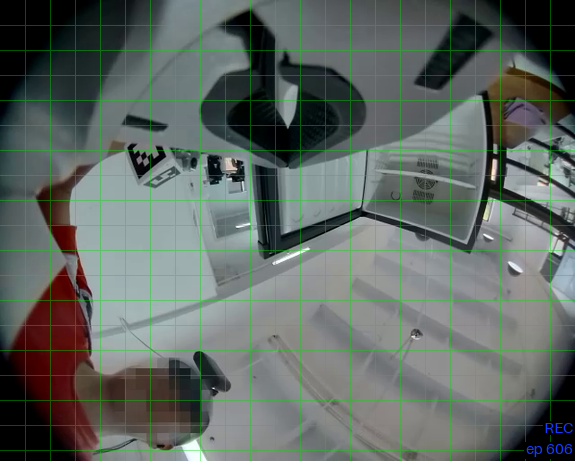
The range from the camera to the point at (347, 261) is 292 centimeters.
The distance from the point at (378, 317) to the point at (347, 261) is 149 centimeters.
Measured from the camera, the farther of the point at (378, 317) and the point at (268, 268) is the point at (378, 317).
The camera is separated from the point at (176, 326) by 102 centimeters.
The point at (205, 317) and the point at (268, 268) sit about 98 centimeters from each other.
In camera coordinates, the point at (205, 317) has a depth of 121 centimeters.
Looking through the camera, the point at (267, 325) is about 186 centimeters away.
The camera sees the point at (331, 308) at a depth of 276 centimeters.
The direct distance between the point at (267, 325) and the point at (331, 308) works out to 163 centimeters.
